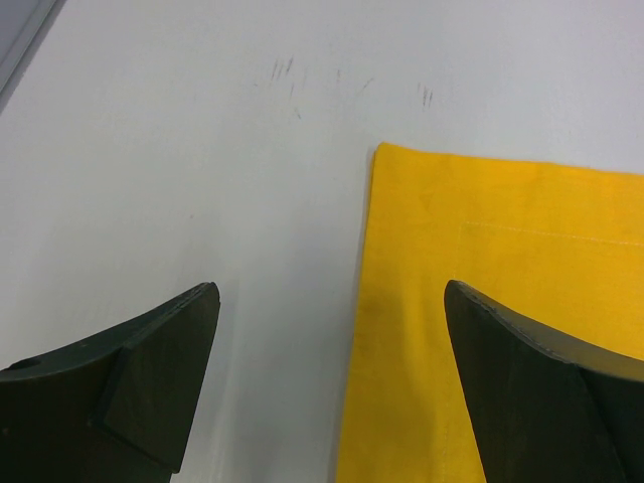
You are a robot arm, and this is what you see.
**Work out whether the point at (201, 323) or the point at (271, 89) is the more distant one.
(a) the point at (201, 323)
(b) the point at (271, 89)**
b

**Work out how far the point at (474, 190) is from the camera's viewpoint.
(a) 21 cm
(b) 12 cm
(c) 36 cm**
a

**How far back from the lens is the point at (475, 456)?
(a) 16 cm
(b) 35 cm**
a

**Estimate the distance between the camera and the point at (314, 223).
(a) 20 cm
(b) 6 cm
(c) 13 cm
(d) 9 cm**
a

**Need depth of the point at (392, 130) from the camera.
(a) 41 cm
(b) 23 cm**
b

